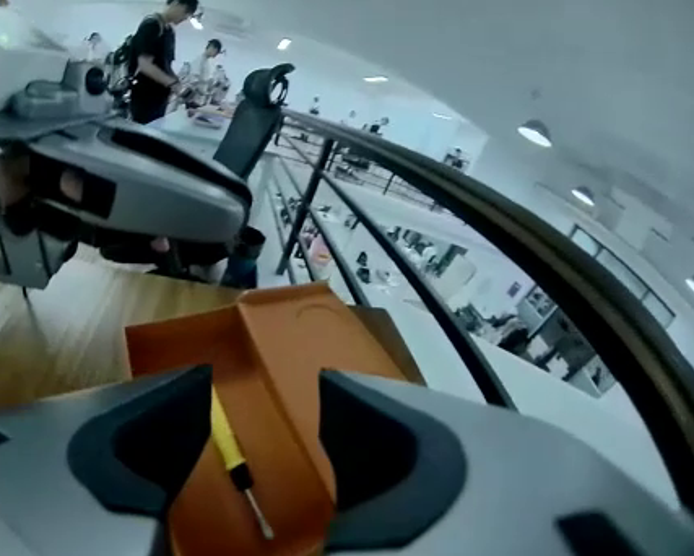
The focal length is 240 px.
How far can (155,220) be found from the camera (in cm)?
8.0

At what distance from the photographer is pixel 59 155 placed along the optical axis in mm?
45

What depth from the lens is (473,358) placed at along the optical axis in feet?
1.406

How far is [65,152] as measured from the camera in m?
0.047

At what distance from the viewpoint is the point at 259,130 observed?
70.5 cm

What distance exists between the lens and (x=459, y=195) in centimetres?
41.6

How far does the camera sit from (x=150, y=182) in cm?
7.3

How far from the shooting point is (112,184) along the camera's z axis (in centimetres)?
6.2

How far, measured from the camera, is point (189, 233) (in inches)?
3.70
